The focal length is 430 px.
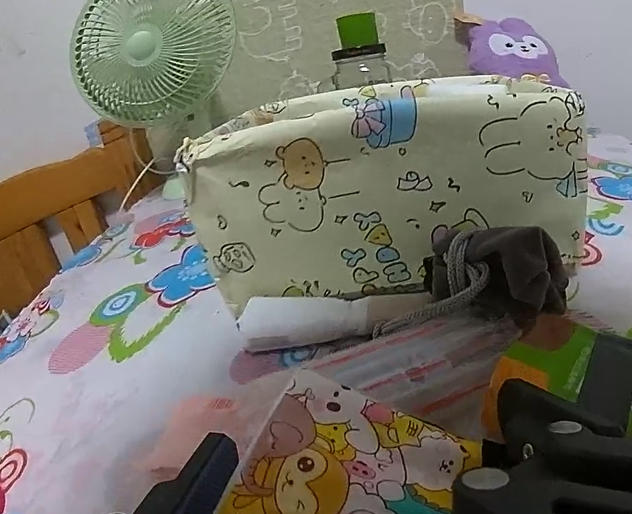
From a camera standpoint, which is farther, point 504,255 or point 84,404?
point 84,404

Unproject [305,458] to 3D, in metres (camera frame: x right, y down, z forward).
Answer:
(-0.003, 0.046, 0.090)

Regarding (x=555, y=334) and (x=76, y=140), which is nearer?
(x=555, y=334)

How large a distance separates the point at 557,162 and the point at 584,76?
62.1 centimetres

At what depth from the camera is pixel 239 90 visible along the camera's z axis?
670 mm

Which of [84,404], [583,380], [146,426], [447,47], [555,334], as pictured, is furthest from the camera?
[447,47]

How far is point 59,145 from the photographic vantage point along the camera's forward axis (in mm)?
704

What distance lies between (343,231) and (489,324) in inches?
3.24

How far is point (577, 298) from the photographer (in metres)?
0.182

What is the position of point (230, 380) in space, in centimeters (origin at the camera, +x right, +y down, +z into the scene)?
(-4.1, 5.6, 19.1)

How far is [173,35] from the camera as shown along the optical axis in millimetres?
431

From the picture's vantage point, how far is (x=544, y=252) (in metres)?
0.148

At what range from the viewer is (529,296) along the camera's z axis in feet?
0.486

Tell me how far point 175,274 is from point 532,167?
259 mm

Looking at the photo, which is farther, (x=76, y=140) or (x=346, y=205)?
(x=76, y=140)

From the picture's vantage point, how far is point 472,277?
0.159 meters

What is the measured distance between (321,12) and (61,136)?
1.700 feet

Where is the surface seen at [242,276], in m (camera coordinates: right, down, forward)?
(-0.038, 0.009, 0.218)

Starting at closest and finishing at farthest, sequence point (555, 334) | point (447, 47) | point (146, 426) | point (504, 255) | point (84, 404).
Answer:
point (555, 334) → point (504, 255) → point (146, 426) → point (84, 404) → point (447, 47)

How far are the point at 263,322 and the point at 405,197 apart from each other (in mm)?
87

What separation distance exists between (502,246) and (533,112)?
6.7cm

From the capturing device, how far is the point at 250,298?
22.6cm

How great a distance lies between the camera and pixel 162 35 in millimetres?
426
